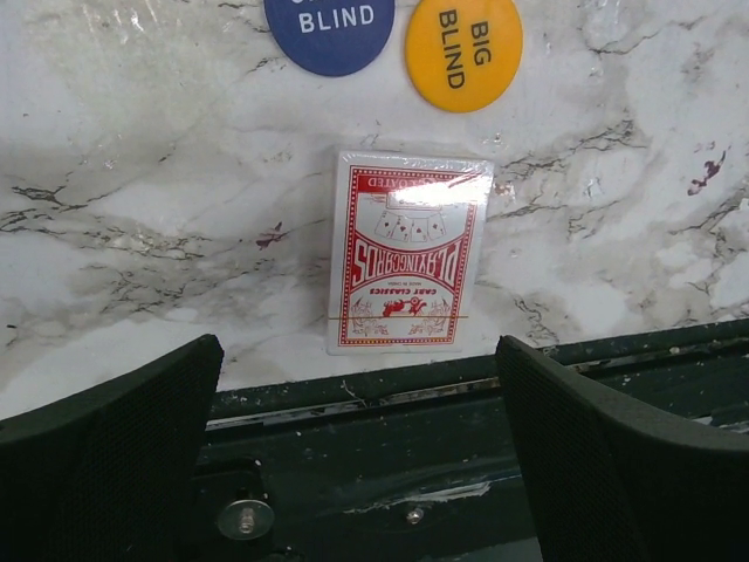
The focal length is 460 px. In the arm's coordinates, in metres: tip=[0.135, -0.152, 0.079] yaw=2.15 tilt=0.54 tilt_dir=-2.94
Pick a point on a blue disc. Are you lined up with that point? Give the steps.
Blue disc: pixel (330, 18)
Where the gripper would land: (336, 287)
Offset right in the image ≈ 0.003 m
Offset up in the image ≈ 0.103 m
Image right, in the arm's axes = (cos(yaw), sin(yaw)) = (cos(2.15), sin(2.15)) = (-0.547, 0.837)
Image up, in the arm's axes = (-sin(yaw), cos(yaw)) = (-0.837, -0.547)
Move = offset right * image right + offset up * image up = 0.003 * (-0.547, 0.837) + 0.103 * (-0.837, -0.547) = (-0.088, -0.054) m
Goal = tip + move = (0.135, -0.152) + (-0.088, -0.054) = (0.047, -0.206) m
Length of the move = sqrt((-0.088)^2 + (-0.054)^2) = 0.103 m
Lined up (within 0.02 m)? 0.103 >= 0.02, so no
